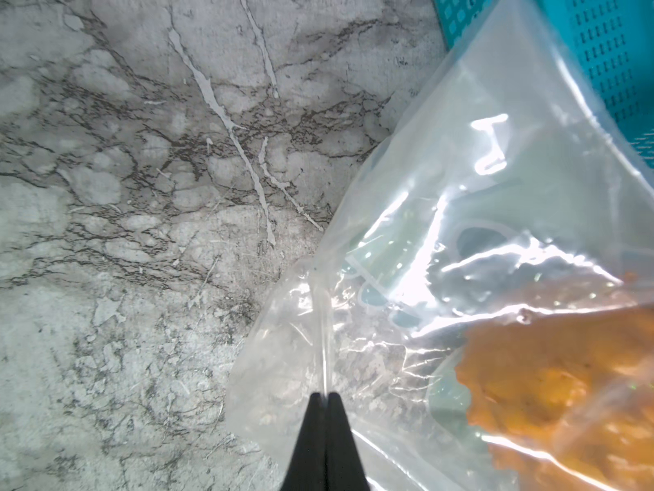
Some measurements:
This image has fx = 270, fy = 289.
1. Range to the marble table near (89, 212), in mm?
180mm
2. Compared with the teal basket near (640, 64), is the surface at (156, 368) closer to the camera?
Yes
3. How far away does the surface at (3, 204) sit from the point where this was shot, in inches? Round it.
7in
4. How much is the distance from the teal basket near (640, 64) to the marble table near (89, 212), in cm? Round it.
48cm
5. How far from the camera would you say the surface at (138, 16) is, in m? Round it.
0.18m
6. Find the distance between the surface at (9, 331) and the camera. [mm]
175mm
